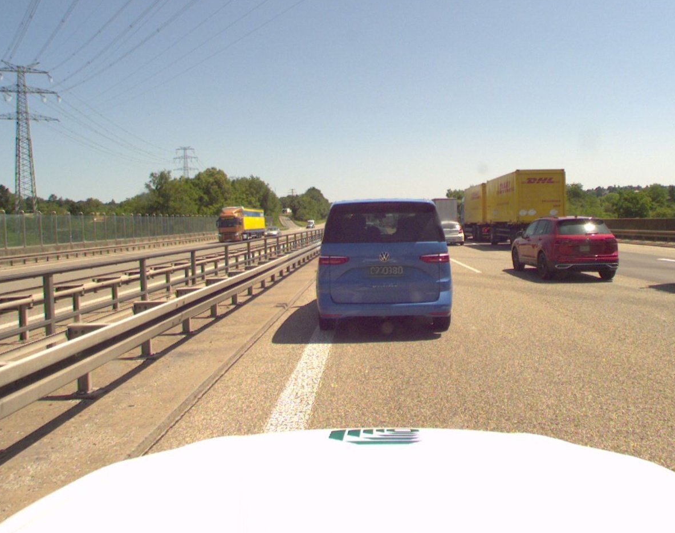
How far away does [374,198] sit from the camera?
25.8 ft

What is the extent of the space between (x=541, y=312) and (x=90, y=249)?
43.9 m

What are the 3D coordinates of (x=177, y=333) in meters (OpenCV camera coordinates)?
(-2.13, 0.87, 7.68)

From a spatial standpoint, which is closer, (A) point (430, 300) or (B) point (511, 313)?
(A) point (430, 300)

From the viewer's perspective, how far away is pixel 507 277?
48.6ft

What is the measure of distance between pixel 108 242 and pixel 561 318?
49793mm

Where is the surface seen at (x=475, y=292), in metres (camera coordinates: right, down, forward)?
(2.99, 0.53, 11.78)

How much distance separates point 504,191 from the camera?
3001 centimetres

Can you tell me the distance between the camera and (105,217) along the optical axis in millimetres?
51285

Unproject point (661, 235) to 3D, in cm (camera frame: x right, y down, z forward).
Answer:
(1733, -162, 2848)

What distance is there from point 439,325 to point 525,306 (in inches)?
112

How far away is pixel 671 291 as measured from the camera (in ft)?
36.3

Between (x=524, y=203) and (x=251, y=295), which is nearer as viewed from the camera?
(x=251, y=295)

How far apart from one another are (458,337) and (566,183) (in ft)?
75.3

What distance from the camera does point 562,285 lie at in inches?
501

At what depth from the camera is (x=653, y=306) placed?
9268mm

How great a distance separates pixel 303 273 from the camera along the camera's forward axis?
16652mm

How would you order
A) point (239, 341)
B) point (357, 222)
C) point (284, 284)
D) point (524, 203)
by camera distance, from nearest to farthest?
point (239, 341) → point (357, 222) → point (284, 284) → point (524, 203)

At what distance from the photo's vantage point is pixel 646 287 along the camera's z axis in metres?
11.9

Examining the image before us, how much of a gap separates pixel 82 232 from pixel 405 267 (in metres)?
45.9

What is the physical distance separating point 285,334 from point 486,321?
3020 mm

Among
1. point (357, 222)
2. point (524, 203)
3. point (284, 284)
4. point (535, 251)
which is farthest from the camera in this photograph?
point (524, 203)

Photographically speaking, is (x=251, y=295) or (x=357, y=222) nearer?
(x=357, y=222)
